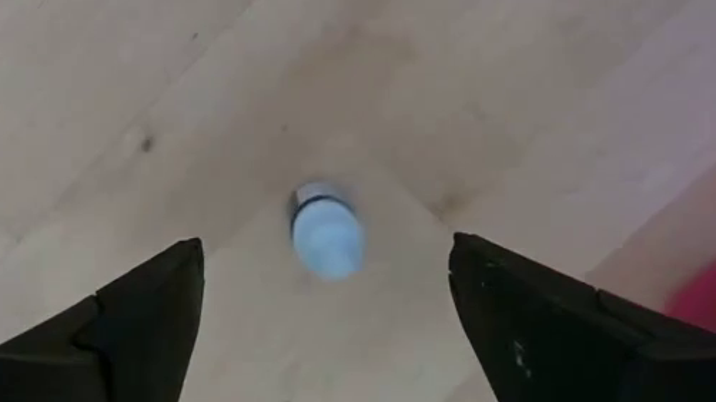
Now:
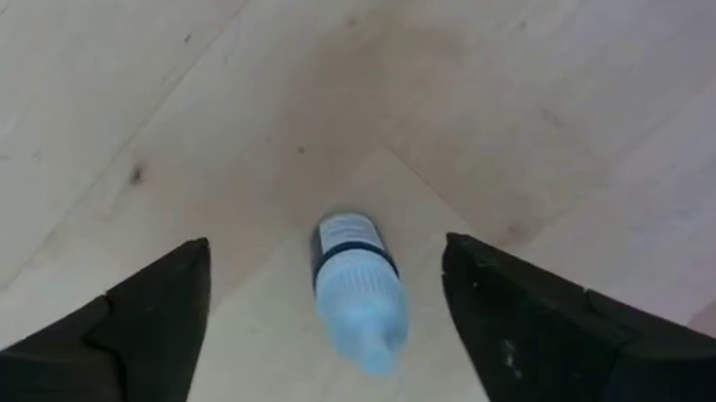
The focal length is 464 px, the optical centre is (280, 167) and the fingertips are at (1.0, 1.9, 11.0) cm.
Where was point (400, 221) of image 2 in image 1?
[360, 190]
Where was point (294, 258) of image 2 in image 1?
[274, 218]
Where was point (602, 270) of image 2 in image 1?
[521, 232]
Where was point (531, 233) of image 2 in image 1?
[462, 203]
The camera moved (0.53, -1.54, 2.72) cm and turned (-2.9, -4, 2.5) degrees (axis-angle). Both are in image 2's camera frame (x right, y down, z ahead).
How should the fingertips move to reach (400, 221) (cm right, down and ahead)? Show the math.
In image 1: (360, 190)
Lens distortion: small
Corrected for the turn = (360, 190) rotated by (2.9, 4, -2.5) degrees = (394, 162)
Parallax in y = 162 − 221 = -59 px
Pixels from centre = 162 − 167 = -5 px
Depth = (focal length × move down − pixels from centre × move ahead) ÷ parallax = (464 × (-1.54) − (-5) × 2.72) ÷ (-59) = (-714.56 − (-13.6)) ÷ (-59) = -700.96 ÷ (-59) = 11.9 cm
Right of the camera = (x − centre x) × depth ÷ focal length = (400 − 280) × 11.9 ÷ 464 = 3.1 cm
Down from the camera = (y − centre y) × depth ÷ focal length = (221 − 167) × 11.9 ÷ 464 = 1.4 cm
From the fingertips = (right, down, depth) − fingertips = (3.1, 1.4, 11.9) − (1.0, 1.9, 11.0) = (2.1, -0.5, 0.9) cm
Between the fingers? maybe
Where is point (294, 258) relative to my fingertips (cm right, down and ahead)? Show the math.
In image 1: (274, 218)
Lens distortion: small
Corrected for the turn = (274, 218) rotated by (2.9, 4, -2.5) degrees = (308, 194)
Parallax in y = 194 − 258 = -64 px
Pixels from centre = 194 − 167 = 27 px
Depth = (focal length × move down − pixels from centre × move ahead) ÷ parallax = (464 × (-1.54) − 27 × 2.72) ÷ (-64) = (-714.56 − 73.44) ÷ (-64) = -788 ÷ (-64) = 12.3 cm
Right of the camera = (x − centre x) × depth ÷ focal length = (294 − 280) × 12.3 ÷ 464 = 0.4 cm
Down from the camera = (y − centre y) × depth ÷ focal length = (258 − 167) × 12.3 ÷ 464 = 2.4 cm
From the fingertips = (right, down, depth) − fingertips = (0.4, 2.4, 12.3) − (1.0, 1.9, 11.0) = (-0.6, 0.5, 1.3) cm
Between the fingers? maybe
